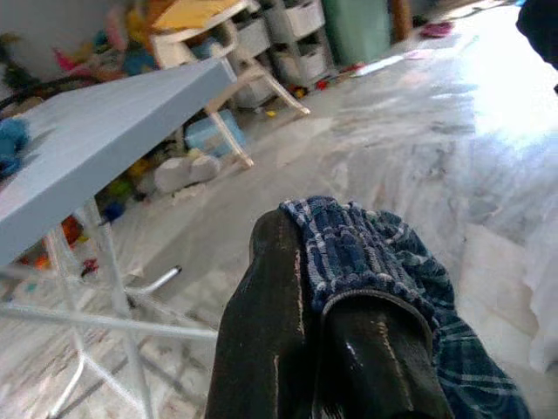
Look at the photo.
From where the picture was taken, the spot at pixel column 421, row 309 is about 6.5 centimeters away.
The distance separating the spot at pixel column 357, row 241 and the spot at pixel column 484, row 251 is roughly 106.5 centimeters.
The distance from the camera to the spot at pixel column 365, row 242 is 7.4 centimeters.
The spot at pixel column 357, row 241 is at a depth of 7.4 centimeters.
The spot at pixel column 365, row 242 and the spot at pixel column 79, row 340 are 118.9 centimeters apart.
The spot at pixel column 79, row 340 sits 102.3 centimeters from the camera.
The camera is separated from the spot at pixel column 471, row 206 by 111.5 centimeters.
